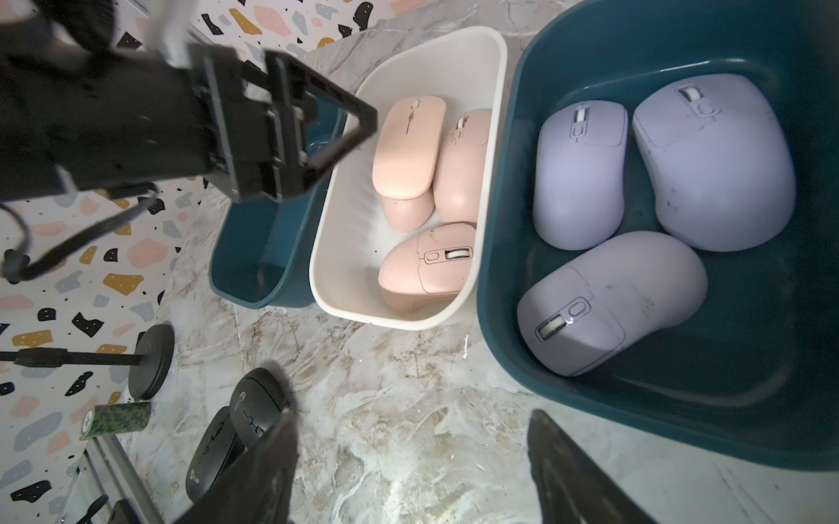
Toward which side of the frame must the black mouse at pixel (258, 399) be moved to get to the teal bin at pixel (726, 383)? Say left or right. Right
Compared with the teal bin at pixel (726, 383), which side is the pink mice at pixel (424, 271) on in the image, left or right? Left
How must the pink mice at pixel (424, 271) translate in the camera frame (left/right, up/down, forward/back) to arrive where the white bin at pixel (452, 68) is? Right 3.0cm / up 18.2cm / forward 4.5cm
